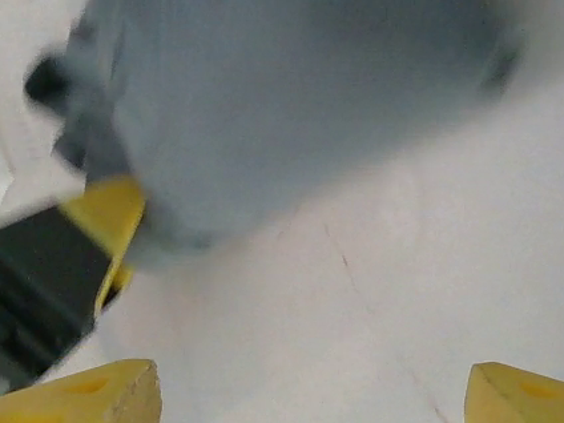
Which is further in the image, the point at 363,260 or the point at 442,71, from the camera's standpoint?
the point at 363,260

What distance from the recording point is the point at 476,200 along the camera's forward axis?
0.175 m

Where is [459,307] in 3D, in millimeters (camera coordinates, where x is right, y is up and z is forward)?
(66, -36, 191)

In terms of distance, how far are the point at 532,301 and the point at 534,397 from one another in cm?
10.4

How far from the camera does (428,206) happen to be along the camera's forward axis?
0.190 metres

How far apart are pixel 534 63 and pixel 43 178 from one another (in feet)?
1.442

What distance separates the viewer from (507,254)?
17.2 centimetres

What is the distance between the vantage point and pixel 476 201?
0.175 meters

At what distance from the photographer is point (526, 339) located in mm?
175

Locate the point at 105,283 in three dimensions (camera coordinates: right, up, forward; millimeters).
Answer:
(-78, -32, 237)

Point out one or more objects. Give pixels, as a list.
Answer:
- blurred shirt (282, 40)

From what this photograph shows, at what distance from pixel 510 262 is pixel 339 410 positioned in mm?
127

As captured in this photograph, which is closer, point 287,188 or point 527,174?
point 527,174

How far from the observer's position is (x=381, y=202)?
8.08 inches

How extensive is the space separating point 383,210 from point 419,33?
7.2 centimetres

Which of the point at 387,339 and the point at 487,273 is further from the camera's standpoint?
the point at 387,339

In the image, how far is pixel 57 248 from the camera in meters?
0.233

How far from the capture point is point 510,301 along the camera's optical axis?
0.577 ft
